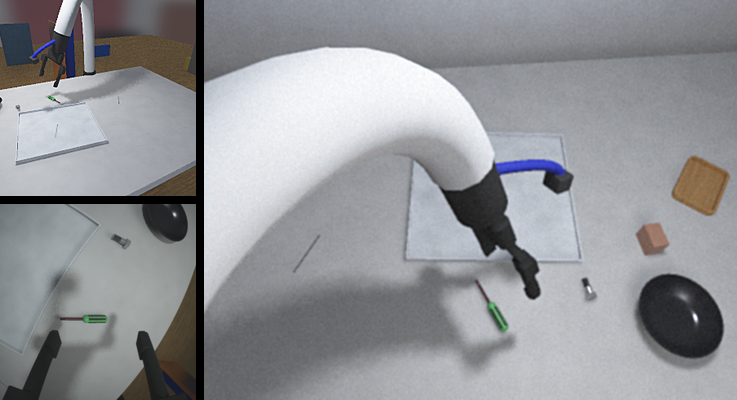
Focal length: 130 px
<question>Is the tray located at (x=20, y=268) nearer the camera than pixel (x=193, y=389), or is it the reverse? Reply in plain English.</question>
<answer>Between the tray located at (x=20, y=268) and pixel (x=193, y=389), the one that comes first in depth is the tray located at (x=20, y=268).</answer>
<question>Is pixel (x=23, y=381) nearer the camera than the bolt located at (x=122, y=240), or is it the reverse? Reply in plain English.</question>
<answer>Between pixel (x=23, y=381) and the bolt located at (x=122, y=240), the one that comes first in depth is the bolt located at (x=122, y=240).</answer>
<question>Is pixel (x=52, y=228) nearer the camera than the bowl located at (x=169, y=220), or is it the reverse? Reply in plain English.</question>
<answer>Between pixel (x=52, y=228) and the bowl located at (x=169, y=220), the one that comes first in depth is pixel (x=52, y=228).</answer>
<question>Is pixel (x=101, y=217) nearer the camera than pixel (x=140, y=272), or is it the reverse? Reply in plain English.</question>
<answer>Between pixel (x=101, y=217) and pixel (x=140, y=272), the one that comes first in depth is pixel (x=101, y=217).</answer>
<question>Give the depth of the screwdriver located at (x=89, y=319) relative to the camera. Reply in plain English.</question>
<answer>The screwdriver located at (x=89, y=319) sits 0.244 meters from the camera.</answer>
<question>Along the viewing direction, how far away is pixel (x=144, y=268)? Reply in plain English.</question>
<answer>The depth of pixel (x=144, y=268) is 0.263 meters.</answer>
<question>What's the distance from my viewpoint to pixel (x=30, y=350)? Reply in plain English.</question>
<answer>Measured from the camera, pixel (x=30, y=350) is 0.246 meters away.</answer>
